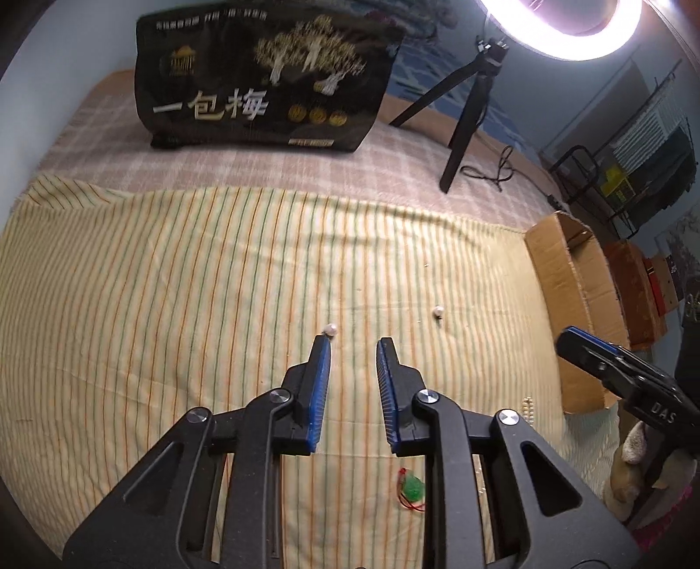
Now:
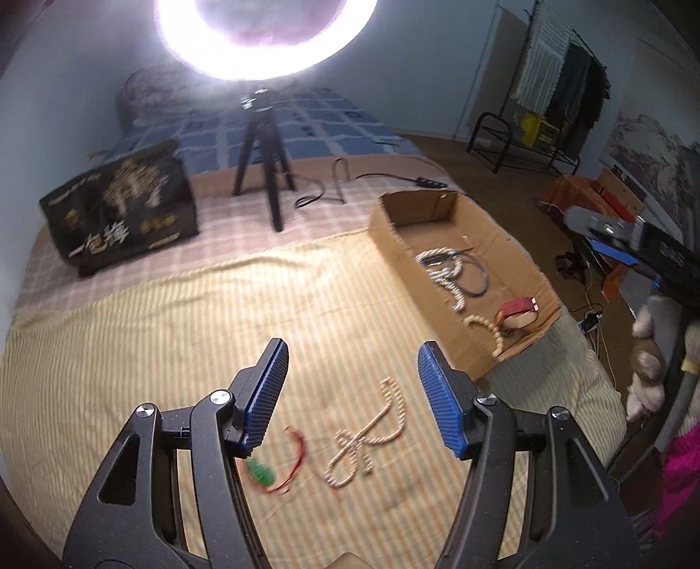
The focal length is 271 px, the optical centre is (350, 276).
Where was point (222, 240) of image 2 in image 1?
[388, 174]
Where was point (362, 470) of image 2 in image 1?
hidden
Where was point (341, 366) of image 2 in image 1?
[504, 375]
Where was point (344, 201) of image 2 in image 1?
[500, 190]
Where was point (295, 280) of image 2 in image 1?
[473, 262]
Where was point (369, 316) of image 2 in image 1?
[525, 329]
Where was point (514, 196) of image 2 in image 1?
hidden
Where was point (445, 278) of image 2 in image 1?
hidden
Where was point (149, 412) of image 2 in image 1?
on the gripper
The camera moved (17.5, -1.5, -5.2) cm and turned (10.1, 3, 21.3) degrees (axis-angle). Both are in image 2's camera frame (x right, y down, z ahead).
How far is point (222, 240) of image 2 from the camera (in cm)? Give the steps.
Match in image 1: (388, 174)
Lens distortion: too large to triangulate
Estimated depth ≈ 35.2 cm
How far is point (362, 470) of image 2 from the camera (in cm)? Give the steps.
Match in image 1: hidden, so can't triangulate
Estimated depth ≈ 19.5 cm
